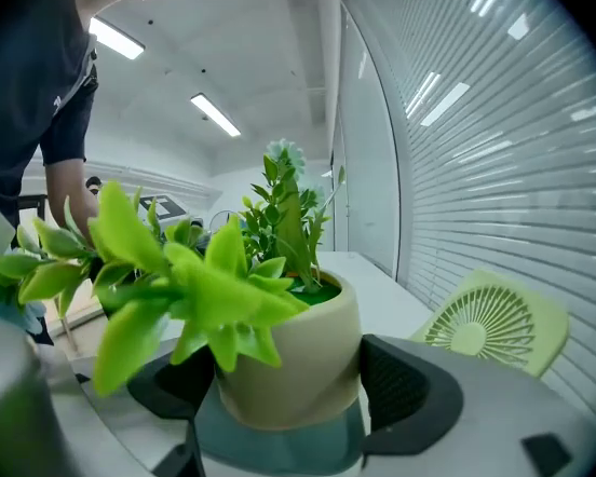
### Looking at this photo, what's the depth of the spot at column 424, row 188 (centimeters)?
Approx. 39.3 centimeters.

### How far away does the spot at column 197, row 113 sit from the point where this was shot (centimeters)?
Approx. 238.2 centimeters.

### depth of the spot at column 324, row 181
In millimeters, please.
Approx. 3598 millimeters.

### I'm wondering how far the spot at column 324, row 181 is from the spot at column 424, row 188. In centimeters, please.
Approx. 340.7 centimeters.

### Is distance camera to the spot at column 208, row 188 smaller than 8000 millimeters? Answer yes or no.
Yes.

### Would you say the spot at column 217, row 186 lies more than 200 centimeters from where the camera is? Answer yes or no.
Yes.

